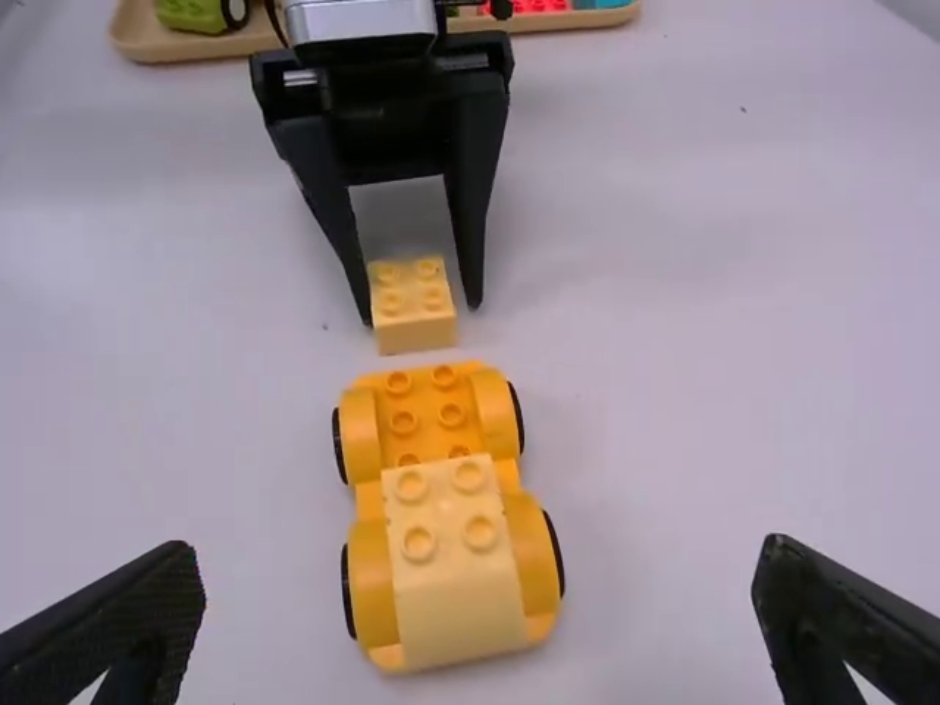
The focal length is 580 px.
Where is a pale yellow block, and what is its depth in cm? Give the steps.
Pixel: (413, 304)
Edges: (407, 261), (418, 350)
Size in the image = sqrt((418 - 407)**2 + (350 - 261)**2) = 90 px
Actual size ~ 3.8 cm
Depth = focal length * actual size / size in the image = 580 * 3.8 / 90 = 24.5 cm
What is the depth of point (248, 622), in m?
0.17
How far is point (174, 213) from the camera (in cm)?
29.0
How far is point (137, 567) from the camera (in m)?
0.08
